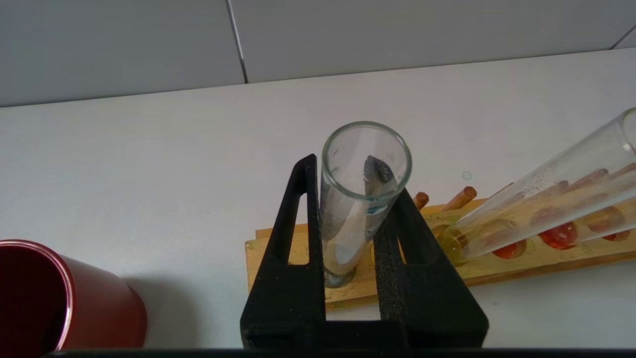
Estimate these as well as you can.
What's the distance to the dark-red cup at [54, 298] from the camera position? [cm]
20.9
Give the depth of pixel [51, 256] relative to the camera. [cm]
15.4
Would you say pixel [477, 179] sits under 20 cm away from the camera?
Nope.
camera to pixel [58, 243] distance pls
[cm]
24.8
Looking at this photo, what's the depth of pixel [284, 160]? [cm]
28.7
